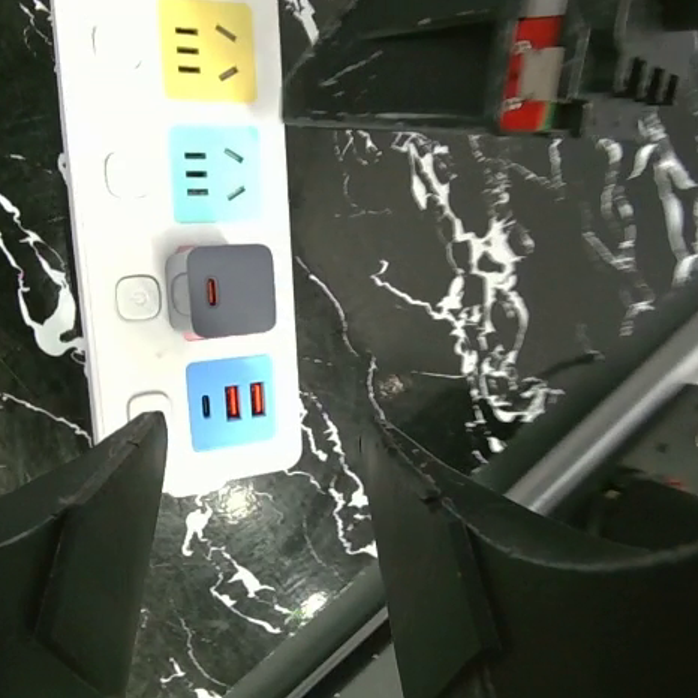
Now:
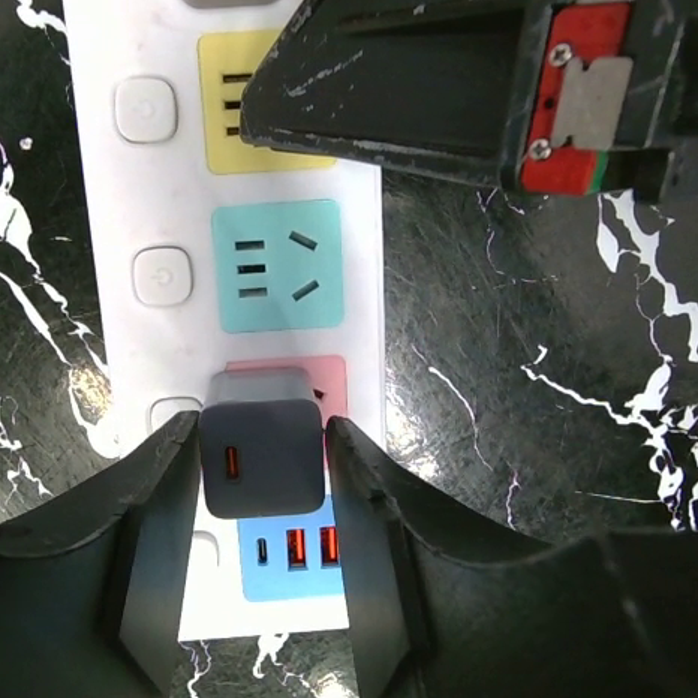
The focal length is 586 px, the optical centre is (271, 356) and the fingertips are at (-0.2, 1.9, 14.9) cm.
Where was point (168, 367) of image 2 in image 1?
[132, 249]
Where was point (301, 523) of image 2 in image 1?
[236, 378]
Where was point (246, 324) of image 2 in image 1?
[193, 216]
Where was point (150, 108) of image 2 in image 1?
[121, 44]
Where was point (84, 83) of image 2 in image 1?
[68, 18]
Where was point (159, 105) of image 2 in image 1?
[128, 42]
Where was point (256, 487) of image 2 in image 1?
[231, 310]
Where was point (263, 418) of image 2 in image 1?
[233, 258]
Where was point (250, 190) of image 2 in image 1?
[196, 114]
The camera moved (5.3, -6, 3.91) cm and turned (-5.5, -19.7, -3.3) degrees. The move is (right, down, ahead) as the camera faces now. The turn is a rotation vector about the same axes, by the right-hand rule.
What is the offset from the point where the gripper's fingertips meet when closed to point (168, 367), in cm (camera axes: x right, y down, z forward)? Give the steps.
Match in image 1: (132, 249)
Lens distortion: small
Without the rotation = (132, 249) rotated by (5.5, 19.7, 3.3) degrees = (344, 190)
Parallax in y = 190 - 367 = -177 px
Pixels from centre = 190 - 356 = -166 px
Depth = (focal length * move down - pixels from centre * move ahead) / parallax = (586 * (-6) - (-166) * 3.91) / (-177) = (-3516 - (-649.06)) / (-177) = -2866.94 / (-177) = 16.2 cm
Right of the camera = (x - centre x) * depth / focal length = (168 - 271) * 16.2 / 586 = -2.8 cm
Down from the camera = (y - centre y) * depth / focal length = (367 - 356) * 16.2 / 586 = 0.3 cm
From the fingertips = (right, down, depth) - fingertips = (-2.8, 0.3, 16.2) - (-0.2, 1.9, 14.9) = (-2.6, -1.6, 1.3) cm
Would the fingertips close on that exact spot? no
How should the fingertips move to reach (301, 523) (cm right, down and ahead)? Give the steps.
Match in image 1: (236, 378)
Lens distortion: small
Without the rotation = (236, 378) rotated by (5.5, 19.7, 3.3) degrees = (443, 325)
Parallax in y = 325 - 523 = -198 px
Pixels from centre = 325 - 356 = -31 px
Depth = (focal length * move down - pixels from centre * move ahead) / parallax = (586 * (-6) - (-31) * 3.91) / (-198) = (-3516 - (-121.21)) / (-198) = -3394.79 / (-198) = 17.1 cm
Right of the camera = (x - centre x) * depth / focal length = (301 - 271) * 17.1 / 586 = 0.9 cm
Down from the camera = (y - centre y) * depth / focal length = (523 - 356) * 17.1 / 586 = 4.9 cm
From the fingertips = (right, down, depth) - fingertips = (0.9, 4.9, 17.1) - (-0.2, 1.9, 14.9) = (1.1, 3.0, 2.2) cm
Would the fingertips close on that exact spot? no
